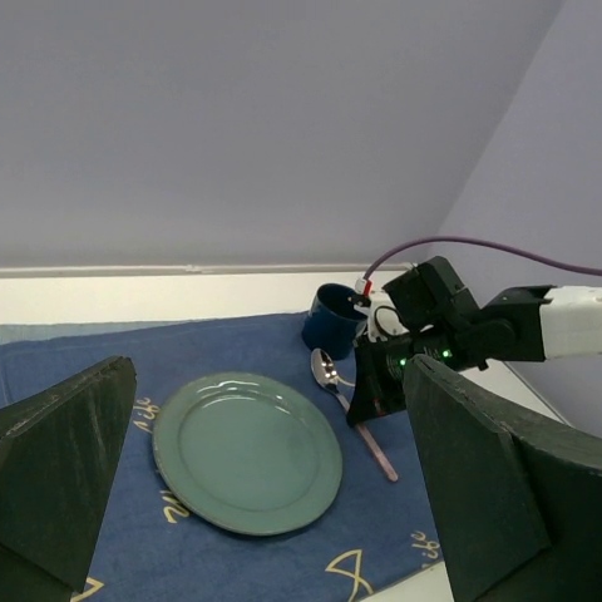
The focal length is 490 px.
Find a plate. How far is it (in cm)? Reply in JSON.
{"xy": [247, 452], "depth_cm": 55.8}
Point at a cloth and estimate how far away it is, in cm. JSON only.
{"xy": [157, 552], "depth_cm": 44.2}
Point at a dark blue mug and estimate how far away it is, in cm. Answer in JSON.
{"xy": [332, 325], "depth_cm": 71.1}
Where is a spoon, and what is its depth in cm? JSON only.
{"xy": [322, 364], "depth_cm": 70.1}
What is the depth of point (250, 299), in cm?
81.0
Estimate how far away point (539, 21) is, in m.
0.82
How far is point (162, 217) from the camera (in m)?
0.76
